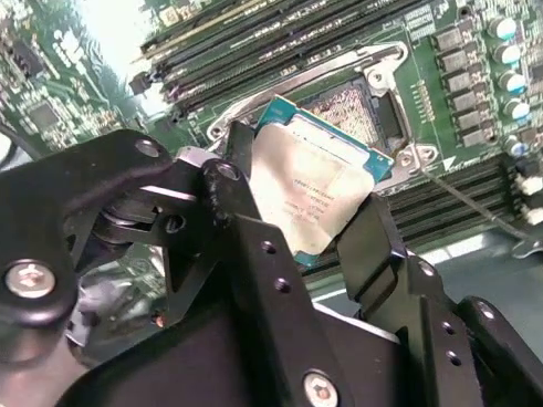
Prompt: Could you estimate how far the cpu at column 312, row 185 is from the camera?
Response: Seen from the camera, the cpu at column 312, row 185 lies at a depth of 5.6 in.

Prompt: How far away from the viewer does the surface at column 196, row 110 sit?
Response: The surface at column 196, row 110 has a depth from the camera of 8.5 in.

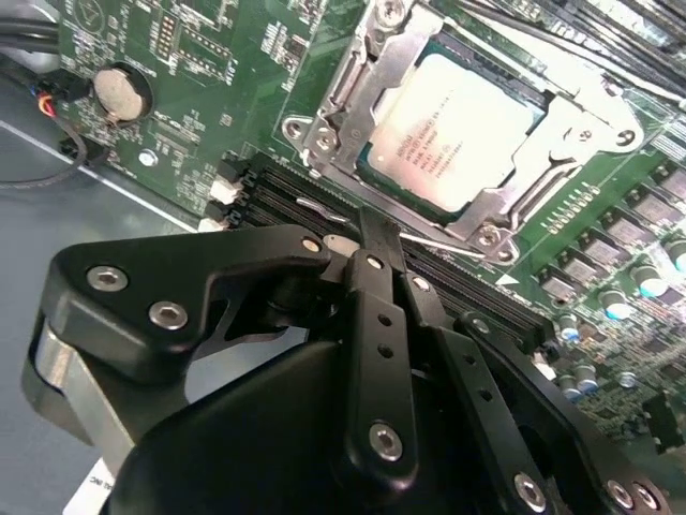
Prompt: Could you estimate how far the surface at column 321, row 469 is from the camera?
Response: Seen from the camera, the surface at column 321, row 469 lies at a depth of 2.5 in.

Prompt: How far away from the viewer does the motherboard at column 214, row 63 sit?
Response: The motherboard at column 214, row 63 has a depth from the camera of 6.0 in.

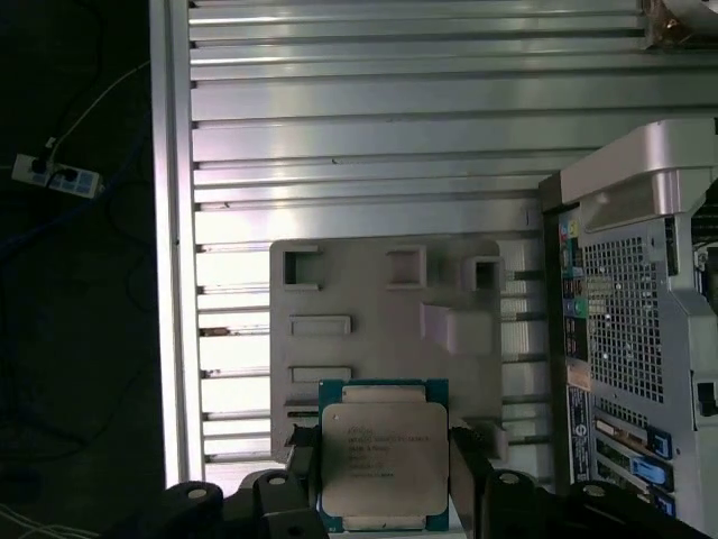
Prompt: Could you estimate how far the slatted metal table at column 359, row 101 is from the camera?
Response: Seen from the camera, the slatted metal table at column 359, row 101 lies at a depth of 17.0 in.

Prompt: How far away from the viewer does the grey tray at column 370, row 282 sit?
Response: The grey tray at column 370, row 282 has a depth from the camera of 16.5 in.

